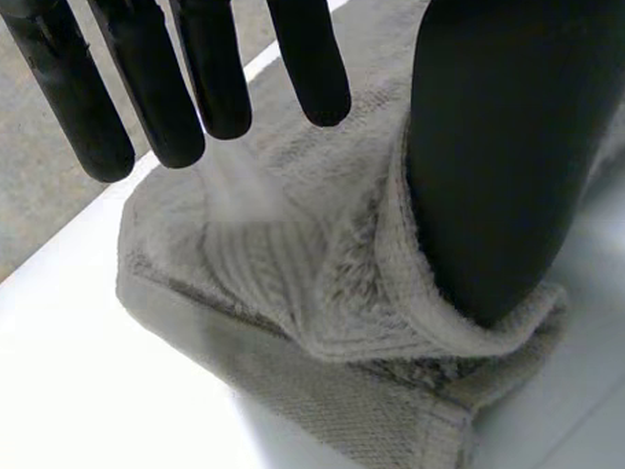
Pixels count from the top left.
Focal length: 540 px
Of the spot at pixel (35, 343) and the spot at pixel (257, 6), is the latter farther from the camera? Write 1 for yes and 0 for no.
1
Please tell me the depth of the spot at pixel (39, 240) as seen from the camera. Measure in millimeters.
559mm
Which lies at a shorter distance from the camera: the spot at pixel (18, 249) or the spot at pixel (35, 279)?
The spot at pixel (35, 279)
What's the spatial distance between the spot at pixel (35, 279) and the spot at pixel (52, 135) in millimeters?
155mm
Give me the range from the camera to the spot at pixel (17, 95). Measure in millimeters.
513mm
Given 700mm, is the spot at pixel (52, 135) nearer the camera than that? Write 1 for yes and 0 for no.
1
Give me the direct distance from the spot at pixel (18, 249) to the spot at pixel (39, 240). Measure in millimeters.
23mm
